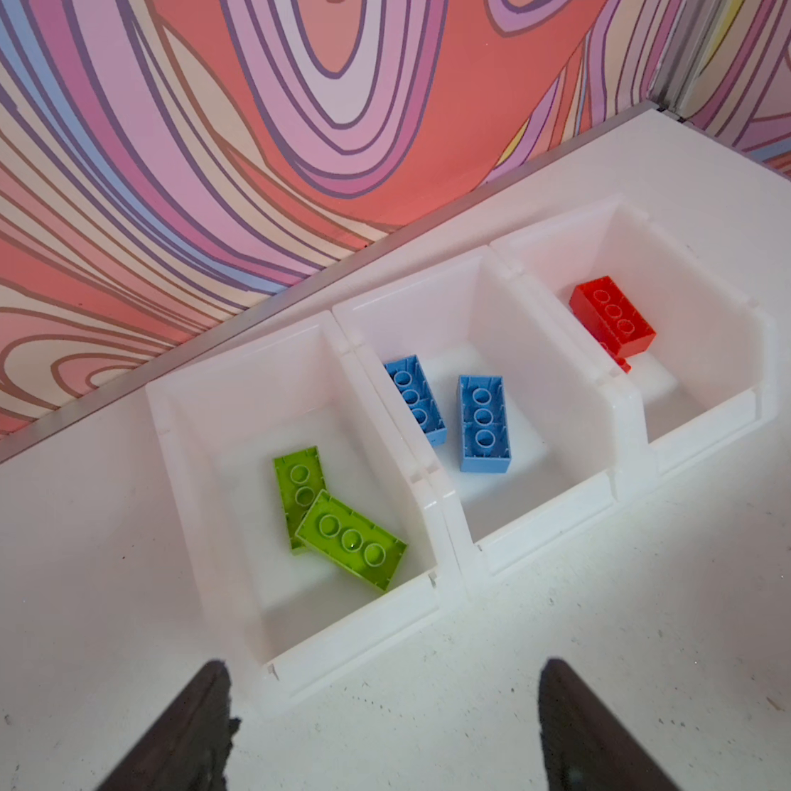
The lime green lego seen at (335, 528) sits 206 millimetres from the gripper's fingertips.
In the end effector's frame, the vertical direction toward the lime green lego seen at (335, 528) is down.
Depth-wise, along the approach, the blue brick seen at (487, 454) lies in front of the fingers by 216 millimetres.
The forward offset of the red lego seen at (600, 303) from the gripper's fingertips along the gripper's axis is 318 millimetres.
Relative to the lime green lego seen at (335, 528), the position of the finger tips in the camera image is lower.
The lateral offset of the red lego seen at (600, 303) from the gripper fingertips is 178 millimetres to the right.
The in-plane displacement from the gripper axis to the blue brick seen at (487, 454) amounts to 73 millimetres to the right and 78 millimetres down.
